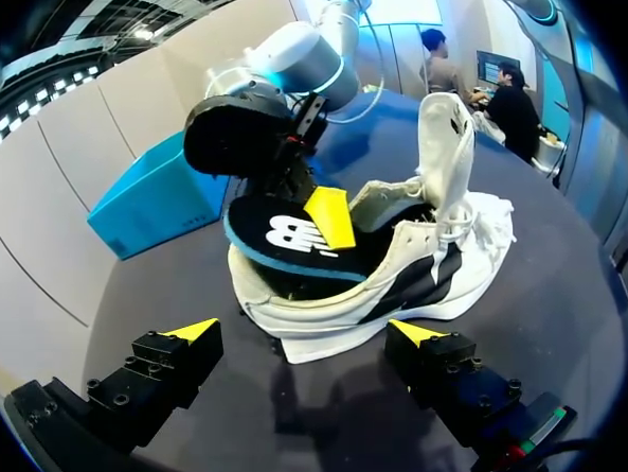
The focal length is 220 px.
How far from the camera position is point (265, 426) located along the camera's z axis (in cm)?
14.2

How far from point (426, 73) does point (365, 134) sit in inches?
60.82

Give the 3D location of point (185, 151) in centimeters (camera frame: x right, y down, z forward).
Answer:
(-10.4, -7.0, 15.2)

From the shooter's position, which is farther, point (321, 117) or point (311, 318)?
point (321, 117)

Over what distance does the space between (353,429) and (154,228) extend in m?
0.45

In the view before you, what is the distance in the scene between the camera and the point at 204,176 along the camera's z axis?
359mm

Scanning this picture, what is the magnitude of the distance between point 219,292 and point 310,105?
0.24m

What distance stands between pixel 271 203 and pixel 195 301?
0.21 meters

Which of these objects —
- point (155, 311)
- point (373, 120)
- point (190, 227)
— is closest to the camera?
point (155, 311)

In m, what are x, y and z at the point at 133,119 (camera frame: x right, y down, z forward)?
(-1.883, -1.249, 1.546)

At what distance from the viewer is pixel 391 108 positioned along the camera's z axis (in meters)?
0.60

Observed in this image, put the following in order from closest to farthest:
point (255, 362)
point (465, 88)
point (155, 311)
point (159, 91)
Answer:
1. point (255, 362)
2. point (155, 311)
3. point (465, 88)
4. point (159, 91)

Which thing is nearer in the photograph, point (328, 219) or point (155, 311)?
point (328, 219)

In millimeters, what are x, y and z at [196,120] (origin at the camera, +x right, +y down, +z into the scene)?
(-88, -88, 137)

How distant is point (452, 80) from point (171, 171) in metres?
1.92

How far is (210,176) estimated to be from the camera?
15.02 inches

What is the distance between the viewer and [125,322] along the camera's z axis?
10.05 inches

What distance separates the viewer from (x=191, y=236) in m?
0.37

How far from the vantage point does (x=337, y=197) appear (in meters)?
0.14

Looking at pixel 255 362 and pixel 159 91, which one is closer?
pixel 255 362

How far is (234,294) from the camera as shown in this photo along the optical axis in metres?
0.26

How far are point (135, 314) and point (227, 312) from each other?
19.7 centimetres

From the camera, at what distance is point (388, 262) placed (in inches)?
5.20
